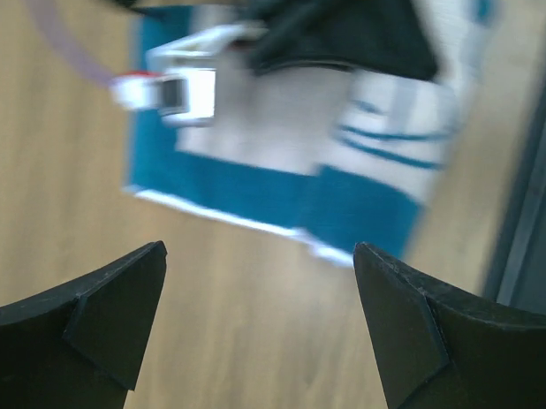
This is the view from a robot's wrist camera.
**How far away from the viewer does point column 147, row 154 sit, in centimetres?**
approx. 32.8 cm

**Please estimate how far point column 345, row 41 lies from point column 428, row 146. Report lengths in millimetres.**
approx. 101 mm

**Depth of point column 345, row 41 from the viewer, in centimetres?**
approx. 20.9 cm

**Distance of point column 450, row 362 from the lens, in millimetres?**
approx. 70 mm

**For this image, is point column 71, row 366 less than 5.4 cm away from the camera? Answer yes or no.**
no

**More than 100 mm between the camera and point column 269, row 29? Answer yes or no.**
yes

